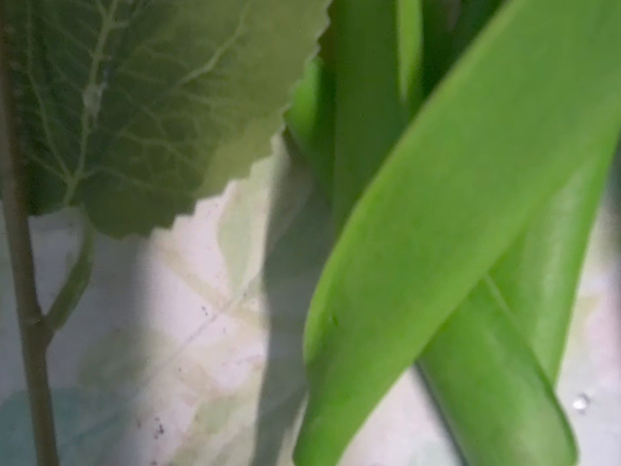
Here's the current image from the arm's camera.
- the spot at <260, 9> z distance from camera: 75 millimetres
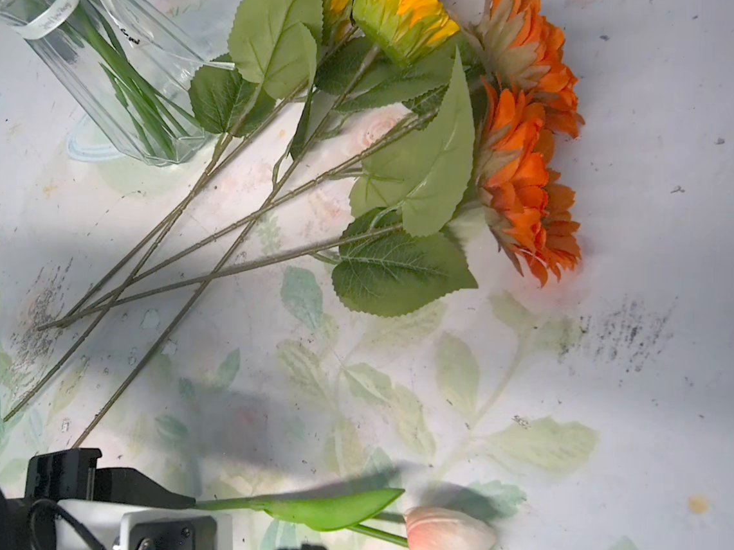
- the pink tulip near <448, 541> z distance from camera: 230 millimetres
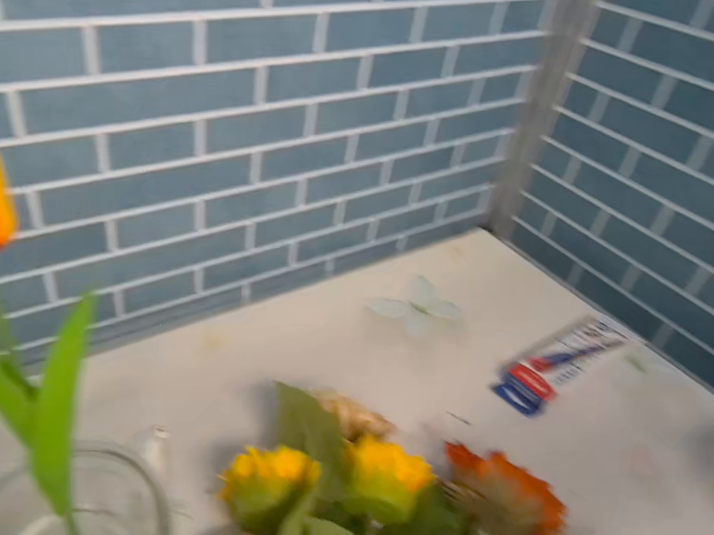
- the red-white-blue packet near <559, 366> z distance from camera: 605 millimetres
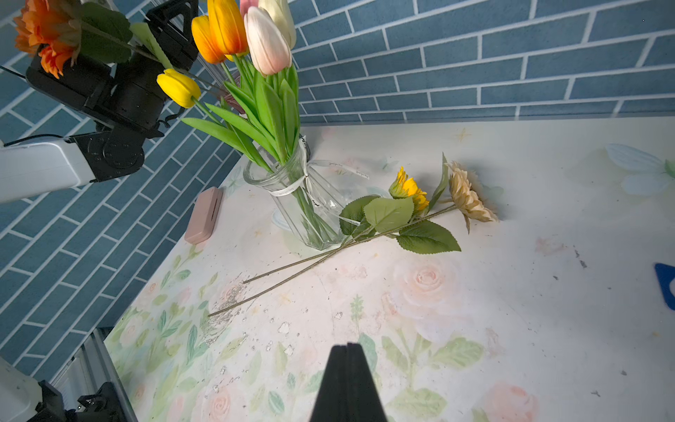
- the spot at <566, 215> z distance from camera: 312 millimetres
